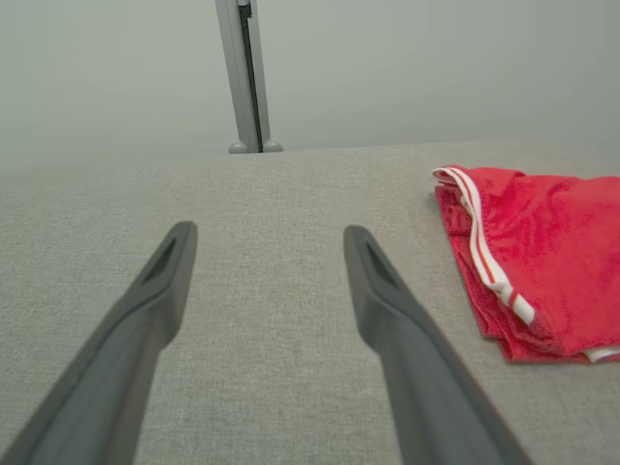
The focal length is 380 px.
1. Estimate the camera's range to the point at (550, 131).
Roughly 70.6 cm
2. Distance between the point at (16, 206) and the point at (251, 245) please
Roughly 27.6 cm
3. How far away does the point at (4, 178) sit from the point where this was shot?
Roughly 43.3 cm
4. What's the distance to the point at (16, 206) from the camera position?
Roughly 36.4 cm
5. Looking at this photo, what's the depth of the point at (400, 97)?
Roughly 67.2 cm
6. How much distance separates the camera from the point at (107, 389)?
Roughly 5.9 cm
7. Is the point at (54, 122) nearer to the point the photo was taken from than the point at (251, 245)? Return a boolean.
False
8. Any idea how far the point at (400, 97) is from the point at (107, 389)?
Roughly 69.6 cm
